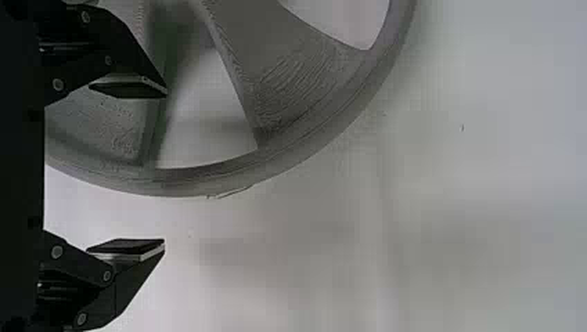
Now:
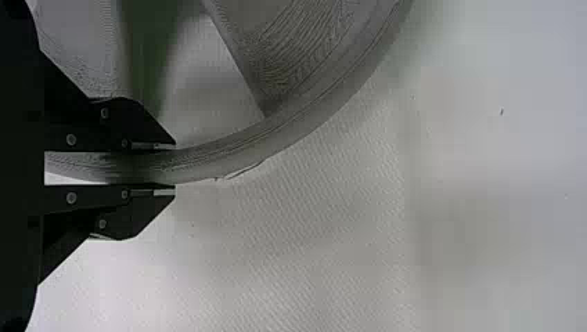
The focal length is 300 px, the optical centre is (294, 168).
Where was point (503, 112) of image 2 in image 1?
[464, 128]
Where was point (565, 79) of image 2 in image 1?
[518, 99]
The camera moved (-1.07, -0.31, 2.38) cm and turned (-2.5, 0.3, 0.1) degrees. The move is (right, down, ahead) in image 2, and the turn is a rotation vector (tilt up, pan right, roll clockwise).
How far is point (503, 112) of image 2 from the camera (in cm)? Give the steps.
Match in image 1: (464, 128)
Lens distortion: small
With the camera's turn undone = (464, 128) rotated by (2.5, -0.3, -0.1) degrees = (463, 114)
Shift in x = 463 - 503 = -40 px
Pixels from centre = 463 - 294 = 169 px
Depth = (focal length * move right - pixels from centre * move ahead) / shift = (300 * (-1.07) - 169 * 2.38) / (-40) = (-321 - 402.22) / (-40) = -723.22 / (-40) = 18.1 cm
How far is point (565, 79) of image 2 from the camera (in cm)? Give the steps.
Match in image 1: (518, 99)
Lens distortion: small
With the camera's turn undone = (518, 99) rotated by (2.5, -0.3, -0.1) degrees = (518, 85)
Shift in x = 518 - 565 = -47 px
Pixels from centre = 518 - 294 = 224 px
Depth = (focal length * move right - pixels from centre * move ahead) / shift = (300 * (-1.07) - 224 * 2.38) / (-47) = (-321 - 533.12) / (-47) = -854.12 / (-47) = 18.2 cm
